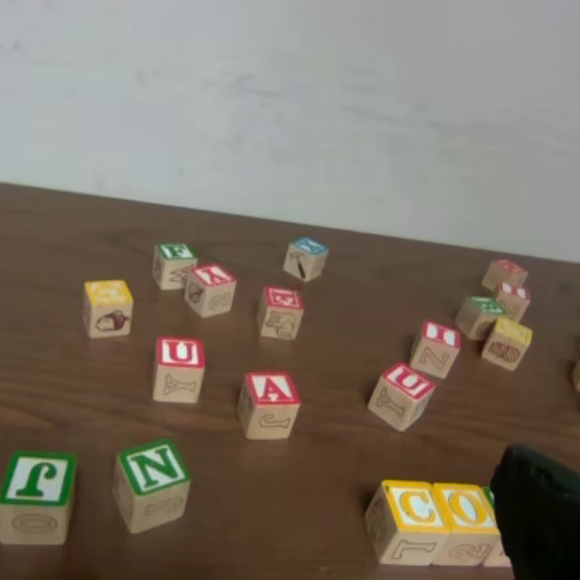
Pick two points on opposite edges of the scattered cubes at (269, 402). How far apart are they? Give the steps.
Real size ≈ 4.2 cm
Edges: (269, 371), (269, 439)
Size in pixels = 439 − 371 = 68 px
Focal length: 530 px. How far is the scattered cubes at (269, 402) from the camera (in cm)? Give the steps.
Distance = focal length × real size ÷ size in pixels = 530 × 4.2 ÷ 68 = 32.7 cm
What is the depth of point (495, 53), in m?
0.566
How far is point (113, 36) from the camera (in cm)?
52.0
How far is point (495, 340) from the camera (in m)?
0.449
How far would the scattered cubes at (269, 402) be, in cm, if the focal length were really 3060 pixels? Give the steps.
Distance = focal length × real size ÷ size in pixels = 3060 × 4.2 ÷ 68 = 189.0 cm
